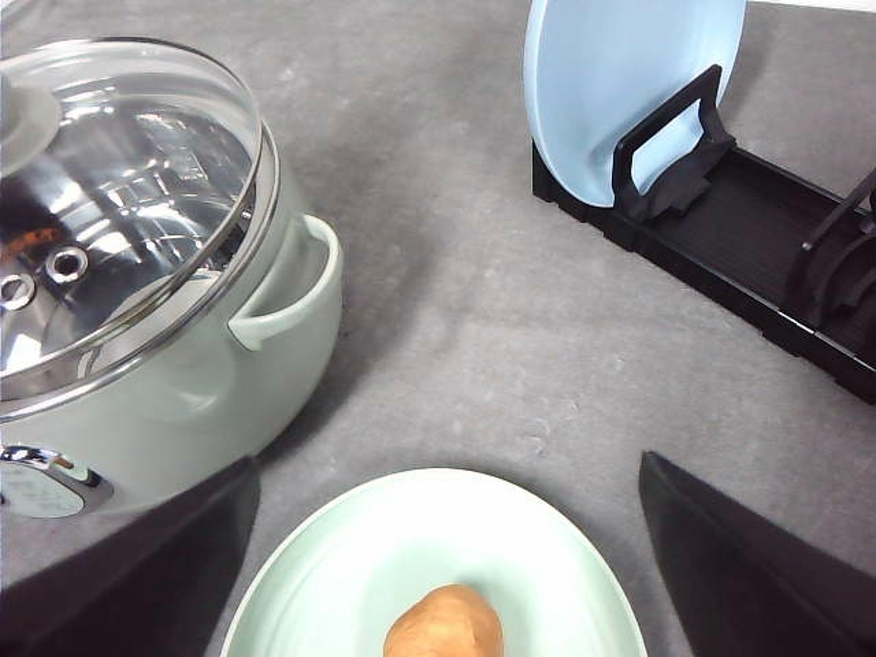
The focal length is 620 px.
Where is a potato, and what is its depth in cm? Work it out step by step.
Pixel: (452, 623)
Edge pixels: (397, 620), (498, 620)
Size in pixels = 498 - 397 = 101 px
True size: about 4.6 cm
Distance = focal length * true size / size in pixels = 620 * 4.6 / 101 = 28.2 cm
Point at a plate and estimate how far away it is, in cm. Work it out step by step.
Pixel: (412, 533)
Edge pixels: (266, 563), (605, 563)
Size in pixels = 605 - 266 = 339 px
True size: about 16.9 cm
Distance = focal length * true size / size in pixels = 620 * 16.9 / 339 = 30.9 cm
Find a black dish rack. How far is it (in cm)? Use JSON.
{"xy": [780, 249], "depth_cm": 41.0}
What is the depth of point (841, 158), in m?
0.46
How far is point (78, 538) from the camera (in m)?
0.37
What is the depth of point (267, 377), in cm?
32.6
